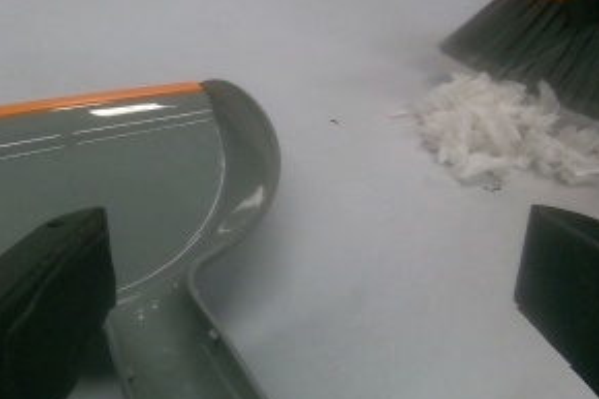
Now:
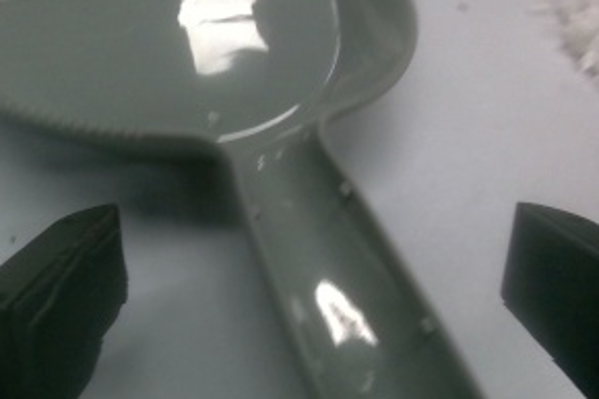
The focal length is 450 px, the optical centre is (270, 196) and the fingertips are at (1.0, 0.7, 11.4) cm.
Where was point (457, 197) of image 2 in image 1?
[341, 301]
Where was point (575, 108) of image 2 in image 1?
[436, 199]
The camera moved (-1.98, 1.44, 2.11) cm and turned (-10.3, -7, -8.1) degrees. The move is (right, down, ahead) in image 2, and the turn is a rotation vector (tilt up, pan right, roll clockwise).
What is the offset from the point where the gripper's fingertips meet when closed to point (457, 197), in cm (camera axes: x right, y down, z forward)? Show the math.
Match in image 1: (341, 301)
Lens distortion: small
Corrected for the turn = (341, 301) rotated by (10.3, 7, 8.1) degrees = (386, 233)
Shift in x = 386 - 457 = -71 px
Pixels from centre = 386 - 270 = 116 px
Depth = (focal length · move right - pixels from centre · move ahead) / shift = (450 · (-1.98) - 116 · 2.11) / (-71) = (-891 - 244.76) / (-71) = -1135.76 / (-71) = 16.0 cm
Right of the camera = (x - centre x) · depth / focal length = (457 - 270) · 16.0 / 450 = 6.6 cm
Down from the camera = (y - centre y) · depth / focal length = (197 - 196) · 16.0 / 450 = 0.0 cm
Offset = (right, down, depth) - fingertips = (6.6, 0.0, 16.0) - (1.0, 0.7, 11.4) = (5.6, -0.7, 4.6) cm
Is that point where the fingertips would close? no
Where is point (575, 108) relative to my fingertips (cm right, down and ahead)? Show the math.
Match in image 1: (436, 199)
Lens distortion: small
Corrected for the turn = (436, 199) rotated by (10.3, 7, 8.1) degrees = (508, 145)
Shift in x = 508 - 575 = -67 px
Pixels from centre = 508 - 270 = 238 px
Depth = (focal length · move right - pixels from centre · move ahead) / shift = (450 · (-1.98) - 238 · 2.11) / (-67) = (-891 - 502.18) / (-67) = -1393.18 / (-67) = 20.8 cm
Right of the camera ≈ 14.3 cm
Down from the camera ≈ -4.1 cm
Offset = (right, down, depth) - fingertips = (14.3, -4.1, 20.8) - (1.0, 0.7, 11.4) = (13.3, -4.8, 9.4) cm
Is that point where the fingertips would close? no
